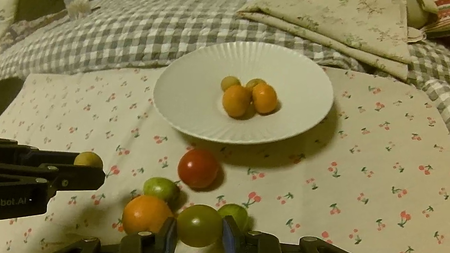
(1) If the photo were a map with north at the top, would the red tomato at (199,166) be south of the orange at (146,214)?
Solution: no
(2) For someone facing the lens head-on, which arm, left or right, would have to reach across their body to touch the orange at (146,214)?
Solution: left
